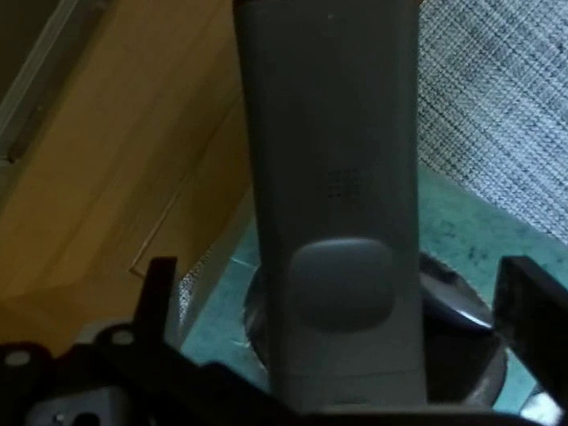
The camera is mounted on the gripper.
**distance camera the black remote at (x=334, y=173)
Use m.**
0.169 m, roughly.

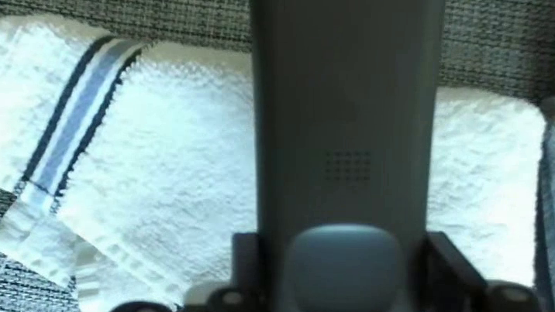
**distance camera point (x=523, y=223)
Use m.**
0.202 m, roughly.

